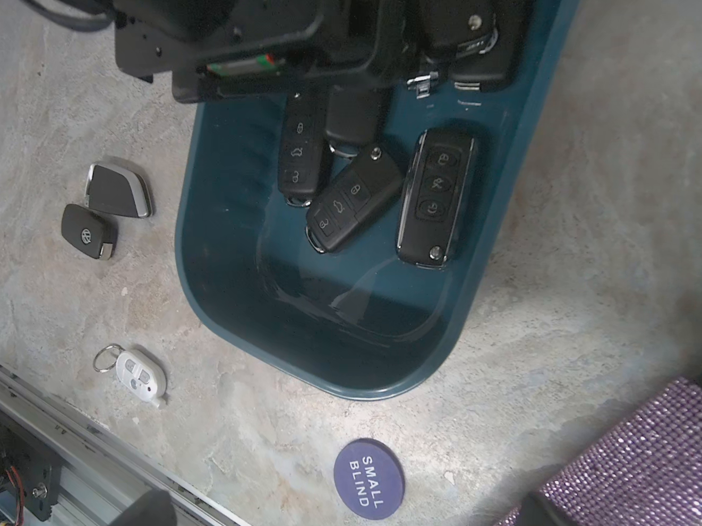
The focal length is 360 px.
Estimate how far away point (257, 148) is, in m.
0.23
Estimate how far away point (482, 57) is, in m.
0.18
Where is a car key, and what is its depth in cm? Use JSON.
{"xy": [446, 149], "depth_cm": 18.7}
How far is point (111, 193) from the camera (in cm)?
31.6
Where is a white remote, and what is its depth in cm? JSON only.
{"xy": [138, 372], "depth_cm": 31.3}
